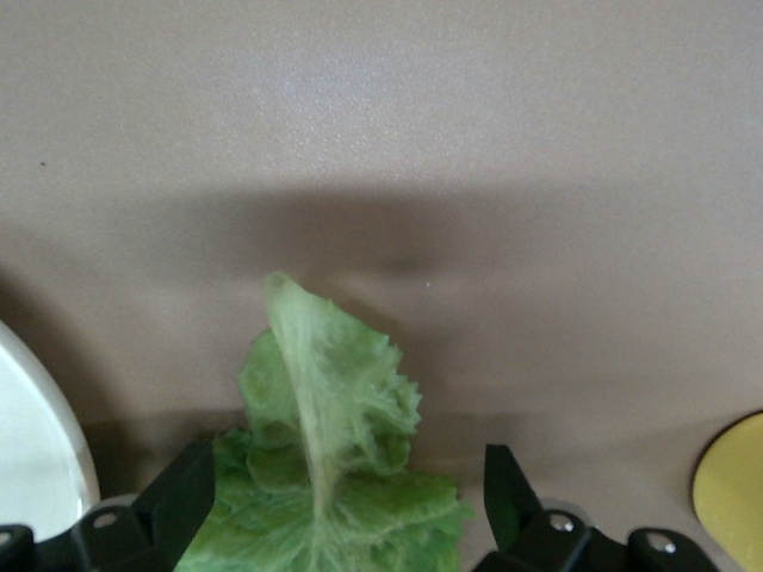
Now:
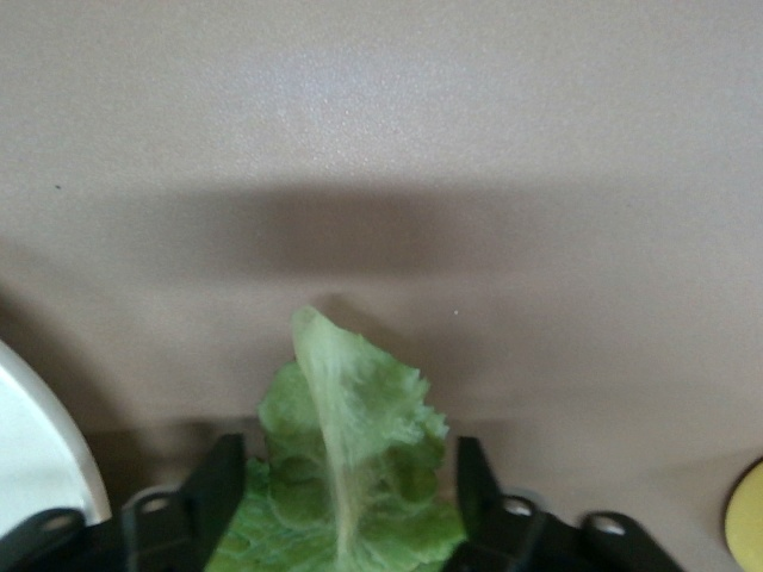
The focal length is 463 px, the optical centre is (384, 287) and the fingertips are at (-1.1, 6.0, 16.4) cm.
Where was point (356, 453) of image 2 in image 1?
[328, 416]
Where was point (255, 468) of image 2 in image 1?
[237, 438]
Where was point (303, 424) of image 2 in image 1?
[279, 391]
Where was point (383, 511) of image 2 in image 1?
[358, 476]
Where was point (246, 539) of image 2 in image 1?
[227, 505]
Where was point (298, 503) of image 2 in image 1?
[277, 469]
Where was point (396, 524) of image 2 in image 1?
[370, 489]
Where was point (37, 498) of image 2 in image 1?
[34, 494]
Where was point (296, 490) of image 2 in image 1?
[275, 457]
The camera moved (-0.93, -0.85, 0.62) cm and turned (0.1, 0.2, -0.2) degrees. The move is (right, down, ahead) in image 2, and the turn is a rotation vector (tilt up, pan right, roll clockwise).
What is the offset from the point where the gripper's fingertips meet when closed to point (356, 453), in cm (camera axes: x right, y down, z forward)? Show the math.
In image 1: (328, 416)
Lens distortion: small
With the camera's turn undone = (328, 416) rotated by (-0.1, -0.2, 0.2) degrees = (326, 417)
Shift in y = 417 − 453 = -36 px
Pixels from centre = 417 − 287 = 130 px
Depth = (focal length × move down − pixels from centre × move ahead) ÷ shift = (463 × (-0.85) − 130 × 0.62) ÷ (-36) = (-393.55 − 80.6) ÷ (-36) = -474.15 ÷ (-36) = 13.2 cm
Right of the camera = (x − centre x) × depth ÷ focal length = (356 − 384) × 13.2 ÷ 463 = -0.8 cm
Down from the camera = (y − centre y) × depth ÷ focal length = (453 − 287) × 13.2 ÷ 463 = 4.7 cm
From the fingertips = (right, down, depth) − fingertips = (-0.8, 4.7, 13.2) − (-1.1, 6.0, 16.4) = (0.3, -1.3, -3.2) cm
Between the fingers? maybe
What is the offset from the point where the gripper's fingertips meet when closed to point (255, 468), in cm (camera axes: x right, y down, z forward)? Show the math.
In image 1: (237, 438)
Lens distortion: small
With the camera's turn undone = (237, 438) rotated by (-0.1, -0.2, 0.2) degrees = (235, 439)
Shift in y = 439 − 468 = -29 px
Pixels from centre = 439 − 287 = 152 px
Depth = (focal length × move down − pixels from centre × move ahead) ÷ shift = (463 × (-0.85) − 152 × 0.62) ÷ (-29) = (-393.55 − 94.24) ÷ (-29) = -487.79 ÷ (-29) = 16.8 cm
Right of the camera = (x − centre x) × depth ÷ focal length = (255 − 384) × 16.8 ÷ 463 = -4.7 cm
Down from the camera = (y − centre y) × depth ÷ focal length = (468 − 287) × 16.8 ÷ 463 = 6.6 cm
From the fingertips = (right, down, depth) − fingertips = (-4.7, 6.6, 16.8) − (-1.1, 6.0, 16.4) = (-3.6, 0.6, 0.4) cm
Between the fingers? maybe
